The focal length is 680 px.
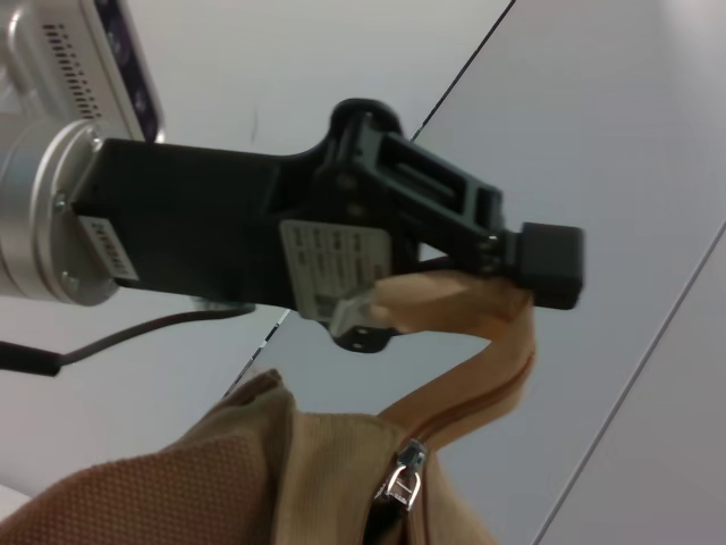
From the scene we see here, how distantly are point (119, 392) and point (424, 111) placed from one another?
1.576 ft

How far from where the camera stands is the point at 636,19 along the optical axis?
2.440 feet

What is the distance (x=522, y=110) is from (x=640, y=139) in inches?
6.19

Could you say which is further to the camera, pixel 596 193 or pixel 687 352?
pixel 596 193

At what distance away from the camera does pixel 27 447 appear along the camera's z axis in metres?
0.668

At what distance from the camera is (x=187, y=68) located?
678 millimetres

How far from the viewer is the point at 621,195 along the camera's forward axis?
24.33 inches

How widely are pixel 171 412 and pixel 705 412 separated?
1.709 feet

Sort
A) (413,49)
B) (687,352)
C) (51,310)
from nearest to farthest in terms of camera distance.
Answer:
1. (687,352)
2. (51,310)
3. (413,49)

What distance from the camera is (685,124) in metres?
0.624

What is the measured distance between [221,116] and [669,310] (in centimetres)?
46.1

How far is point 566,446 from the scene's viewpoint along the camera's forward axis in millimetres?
513

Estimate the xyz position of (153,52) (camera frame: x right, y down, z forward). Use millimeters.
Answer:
(-206, -210, 658)

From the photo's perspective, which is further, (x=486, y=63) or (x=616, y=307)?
(x=486, y=63)

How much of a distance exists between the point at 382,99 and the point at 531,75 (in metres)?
0.172

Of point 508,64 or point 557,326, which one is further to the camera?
point 508,64

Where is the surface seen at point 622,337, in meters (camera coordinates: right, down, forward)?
(0.196, 0.050, 0.538)

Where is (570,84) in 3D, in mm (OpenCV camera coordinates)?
(214, -204, 744)

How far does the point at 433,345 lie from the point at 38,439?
0.394m

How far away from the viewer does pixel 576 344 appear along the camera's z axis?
55.7 cm

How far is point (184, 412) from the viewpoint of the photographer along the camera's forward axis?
2.472ft

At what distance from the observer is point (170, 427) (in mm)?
748

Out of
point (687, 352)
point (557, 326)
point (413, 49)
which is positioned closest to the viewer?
point (687, 352)
